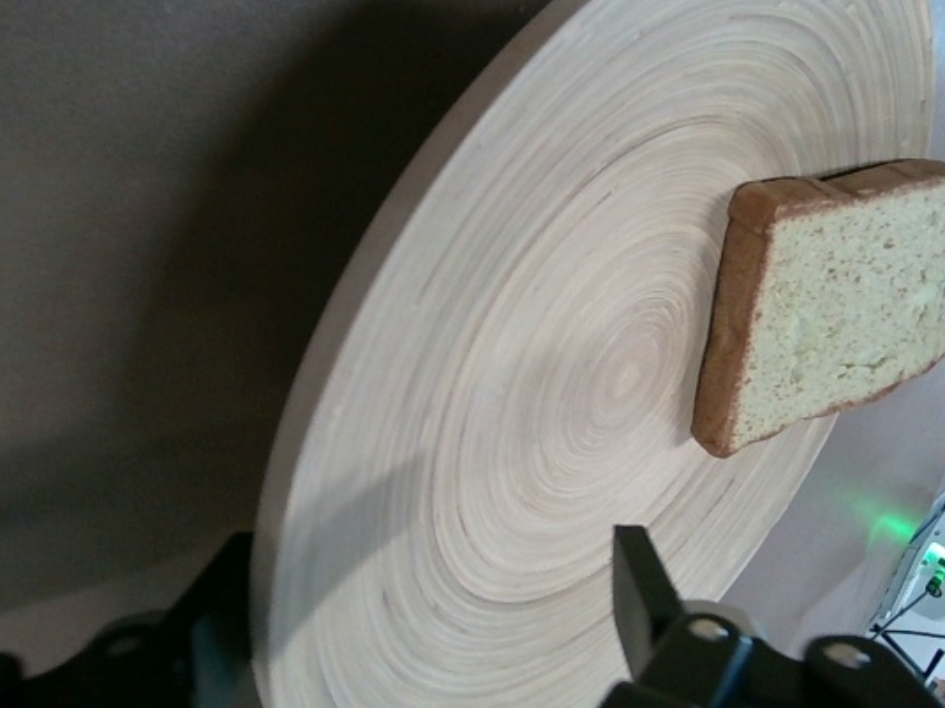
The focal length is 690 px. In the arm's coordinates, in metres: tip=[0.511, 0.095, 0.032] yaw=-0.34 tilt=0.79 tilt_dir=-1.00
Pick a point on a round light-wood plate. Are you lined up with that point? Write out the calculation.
Round light-wood plate: pixel (491, 407)
Going straight down, the gripper lands at: (408, 512)
Gap right in the picture ≈ 0.035 m
Gap up in the picture ≈ 0.009 m
Picture right, in the arm's axes = (cos(yaw), sin(yaw)) = (cos(-0.34), sin(-0.34)) = (0.943, -0.333)
Picture up, in the arm's axes = (-sin(yaw), cos(yaw)) = (0.333, 0.943)
Move = gap right × picture right + gap up × picture up = 0.035 × (0.943, -0.333) + 0.009 × (0.333, 0.943) = (0.036, -0.003) m
Goal = tip + move = (0.511, 0.095) + (0.036, -0.003) = (0.547, 0.092) m
Length of the move = √(0.036² + (-0.003)²) = 0.036 m
Lined up (within 0.02 m)? 0.036 ≥ 0.02, so no
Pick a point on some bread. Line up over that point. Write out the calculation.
Bread: pixel (855, 275)
Going straight down, the gripper lands at: (408, 512)
Gap right in the picture ≈ 0.192 m
Gap up in the picture ≈ 0.007 m
Picture right, in the arm's axes = (cos(yaw), sin(yaw)) = (cos(-0.34), sin(-0.34)) = (0.943, -0.333)
Picture up, in the arm's axes = (-sin(yaw), cos(yaw)) = (0.333, 0.943)
Move = gap right × picture right + gap up × picture up = 0.192 × (0.943, -0.333) + 0.007 × (0.333, 0.943) = (0.183, -0.057) m
Goal = tip + move = (0.511, 0.095) + (0.183, -0.057) = (0.694, 0.038) m
Length of the move = √(0.183² + (-0.057)²) = 0.192 m
Lined up before moving (within 0.02 m)? 0.192 ≥ 0.02, so no
